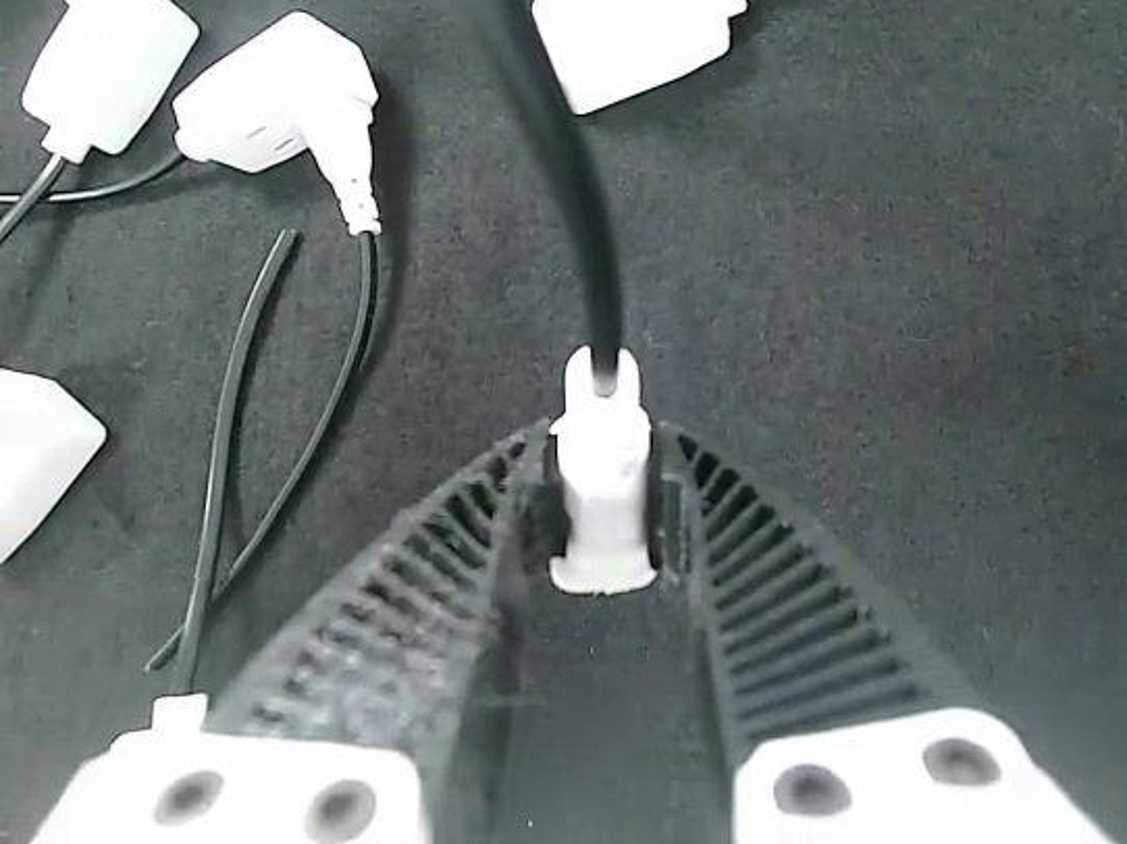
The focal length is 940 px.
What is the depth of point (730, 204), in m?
0.255
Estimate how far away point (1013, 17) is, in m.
0.255
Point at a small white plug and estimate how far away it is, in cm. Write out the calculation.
Location: (604, 508)
Opposite edges: (560, 469), (647, 469)
Apparent span = 647 - 560 = 87 px
True span: about 1.2 cm
Distance = focal length * true span / apparent span = 940 * 1.2 / 87 = 13.0 cm
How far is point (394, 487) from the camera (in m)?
0.250
